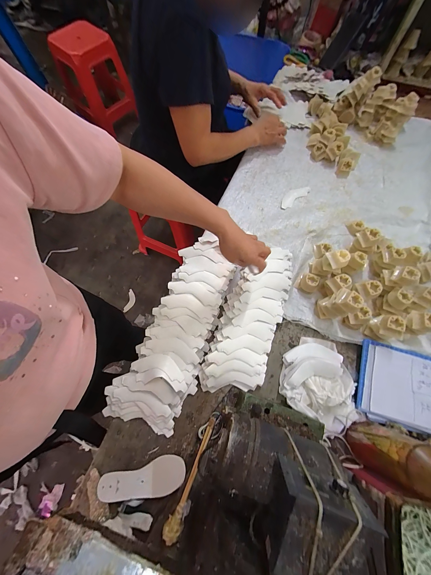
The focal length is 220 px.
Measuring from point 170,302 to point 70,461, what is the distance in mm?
1061

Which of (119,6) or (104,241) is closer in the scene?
(104,241)

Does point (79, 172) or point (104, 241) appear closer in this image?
point (79, 172)

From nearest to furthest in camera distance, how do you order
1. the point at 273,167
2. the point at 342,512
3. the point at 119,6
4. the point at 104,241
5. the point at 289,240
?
the point at 342,512
the point at 289,240
the point at 273,167
the point at 104,241
the point at 119,6

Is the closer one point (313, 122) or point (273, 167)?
point (273, 167)

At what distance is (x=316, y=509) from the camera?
217mm

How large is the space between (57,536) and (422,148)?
1257 mm

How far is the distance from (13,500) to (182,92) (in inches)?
64.95

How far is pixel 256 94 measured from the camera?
0.750 meters

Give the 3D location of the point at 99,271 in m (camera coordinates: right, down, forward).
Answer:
(-0.703, -0.095, 1.305)

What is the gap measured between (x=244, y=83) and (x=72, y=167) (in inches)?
32.06

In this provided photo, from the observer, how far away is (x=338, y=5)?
960 mm

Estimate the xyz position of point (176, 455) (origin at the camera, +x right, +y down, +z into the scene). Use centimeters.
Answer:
(-7.4, 31.7, 41.0)

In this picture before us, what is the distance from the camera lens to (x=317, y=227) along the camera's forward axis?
599mm

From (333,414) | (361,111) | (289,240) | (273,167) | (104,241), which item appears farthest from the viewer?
(104,241)

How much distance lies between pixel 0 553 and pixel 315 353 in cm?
151.3

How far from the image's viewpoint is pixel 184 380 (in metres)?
0.448

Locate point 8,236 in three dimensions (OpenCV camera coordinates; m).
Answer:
(-0.159, -0.039, 0.166)

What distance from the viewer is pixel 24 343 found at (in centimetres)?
18.7

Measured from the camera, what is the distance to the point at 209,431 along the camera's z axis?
40.4 cm

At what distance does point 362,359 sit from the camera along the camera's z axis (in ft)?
1.572

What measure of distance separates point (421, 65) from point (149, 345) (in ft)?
4.697

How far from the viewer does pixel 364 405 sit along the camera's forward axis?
44.4 cm
